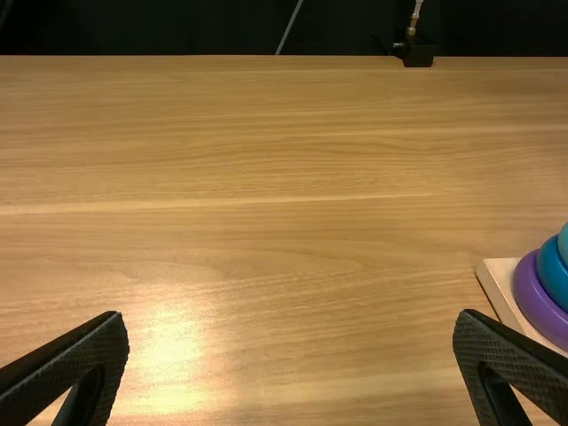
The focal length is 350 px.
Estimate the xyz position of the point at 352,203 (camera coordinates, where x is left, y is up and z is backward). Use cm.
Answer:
(-5.9, 0.7, -31.4)

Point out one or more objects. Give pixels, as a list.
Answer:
- blue ring (552, 271)
- purple ring (540, 301)

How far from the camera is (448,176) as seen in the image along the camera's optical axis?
0.349 meters

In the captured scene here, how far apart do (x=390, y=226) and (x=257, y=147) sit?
0.536ft

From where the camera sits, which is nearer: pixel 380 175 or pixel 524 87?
pixel 380 175

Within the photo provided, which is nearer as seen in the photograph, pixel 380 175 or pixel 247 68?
pixel 380 175

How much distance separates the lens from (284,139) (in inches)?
15.19

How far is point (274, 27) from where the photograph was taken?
1.843 ft

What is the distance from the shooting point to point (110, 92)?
45.2cm

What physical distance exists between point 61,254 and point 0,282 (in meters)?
0.040

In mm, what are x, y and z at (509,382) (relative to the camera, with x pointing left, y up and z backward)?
(-40, -31, -62)

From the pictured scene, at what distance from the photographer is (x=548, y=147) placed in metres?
0.395

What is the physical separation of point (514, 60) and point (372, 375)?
0.634 metres

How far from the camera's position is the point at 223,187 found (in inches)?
12.69

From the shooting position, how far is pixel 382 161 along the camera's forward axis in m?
0.363

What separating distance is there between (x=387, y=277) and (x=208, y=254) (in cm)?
13.6

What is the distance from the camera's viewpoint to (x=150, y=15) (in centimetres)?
53.4

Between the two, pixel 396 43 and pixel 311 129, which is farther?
pixel 396 43
